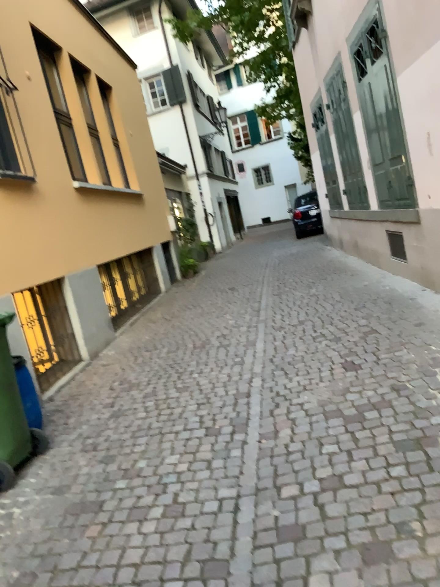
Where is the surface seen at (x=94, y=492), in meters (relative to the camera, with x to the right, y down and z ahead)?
(-0.68, 1.12, 2.67)

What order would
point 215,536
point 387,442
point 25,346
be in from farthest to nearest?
point 25,346
point 387,442
point 215,536

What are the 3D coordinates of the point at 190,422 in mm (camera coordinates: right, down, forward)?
(-197, 923, 3352)

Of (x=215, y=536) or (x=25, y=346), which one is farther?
(x=25, y=346)

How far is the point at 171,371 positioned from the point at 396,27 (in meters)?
3.60

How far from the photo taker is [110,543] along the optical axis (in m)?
2.21

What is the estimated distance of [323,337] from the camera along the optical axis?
15.0 ft

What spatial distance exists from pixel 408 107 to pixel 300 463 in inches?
138

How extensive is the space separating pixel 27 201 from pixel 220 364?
2.46m

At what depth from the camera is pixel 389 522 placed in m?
1.93

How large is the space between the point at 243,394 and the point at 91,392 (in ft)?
5.04

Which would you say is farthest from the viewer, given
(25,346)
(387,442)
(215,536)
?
(25,346)

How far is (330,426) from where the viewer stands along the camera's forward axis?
2.83 metres

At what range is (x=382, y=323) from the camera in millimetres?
4523

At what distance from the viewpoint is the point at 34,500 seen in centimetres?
272

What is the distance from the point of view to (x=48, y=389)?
15.7 ft

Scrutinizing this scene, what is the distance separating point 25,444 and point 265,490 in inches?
65.8

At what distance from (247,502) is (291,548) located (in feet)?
1.30

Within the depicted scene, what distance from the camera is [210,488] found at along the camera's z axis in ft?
8.18

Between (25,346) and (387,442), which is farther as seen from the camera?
(25,346)

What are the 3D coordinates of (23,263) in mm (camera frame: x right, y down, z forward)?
(-1848, -220, 4613)

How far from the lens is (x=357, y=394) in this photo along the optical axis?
10.3 ft
